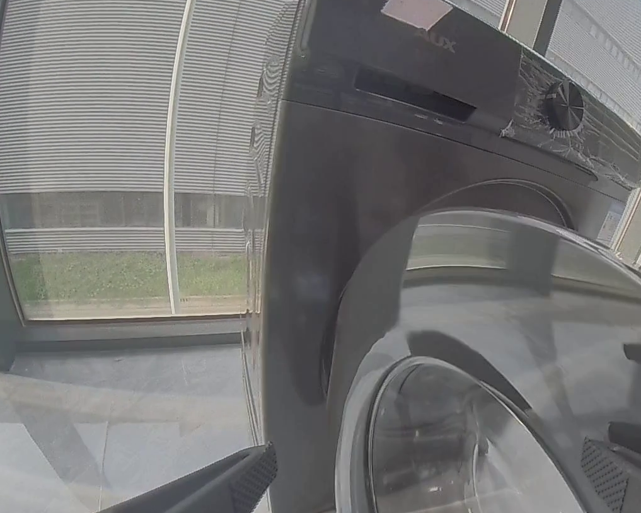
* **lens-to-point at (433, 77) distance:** 24.5 centimeters
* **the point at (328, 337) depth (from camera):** 35.3 centimeters
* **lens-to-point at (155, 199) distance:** 85.3 centimeters
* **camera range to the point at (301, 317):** 33.3 centimeters
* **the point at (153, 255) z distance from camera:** 90.9 centimeters
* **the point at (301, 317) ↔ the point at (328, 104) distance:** 19.9 centimeters
